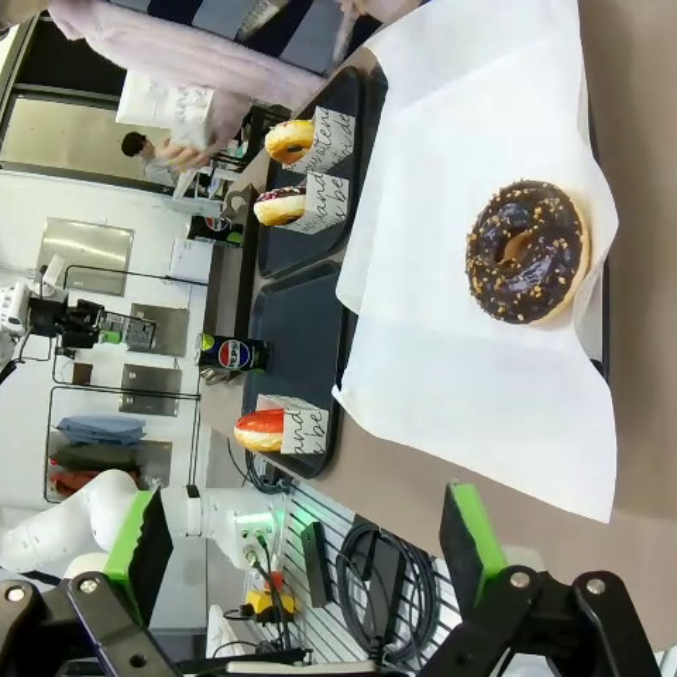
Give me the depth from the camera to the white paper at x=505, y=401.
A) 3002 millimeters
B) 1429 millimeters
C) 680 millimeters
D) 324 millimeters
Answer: D)
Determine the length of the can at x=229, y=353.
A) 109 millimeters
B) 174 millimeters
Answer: A)
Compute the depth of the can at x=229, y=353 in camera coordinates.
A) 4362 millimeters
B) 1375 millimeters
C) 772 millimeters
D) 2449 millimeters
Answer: C)
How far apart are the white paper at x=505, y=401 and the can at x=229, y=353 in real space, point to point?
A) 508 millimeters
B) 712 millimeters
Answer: A)
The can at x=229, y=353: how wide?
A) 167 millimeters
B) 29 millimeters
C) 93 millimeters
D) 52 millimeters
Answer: D)
